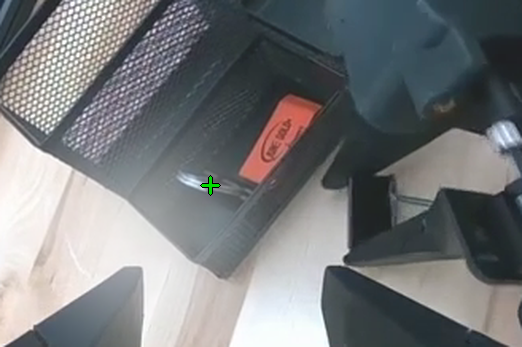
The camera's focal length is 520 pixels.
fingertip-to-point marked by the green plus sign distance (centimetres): 14.6
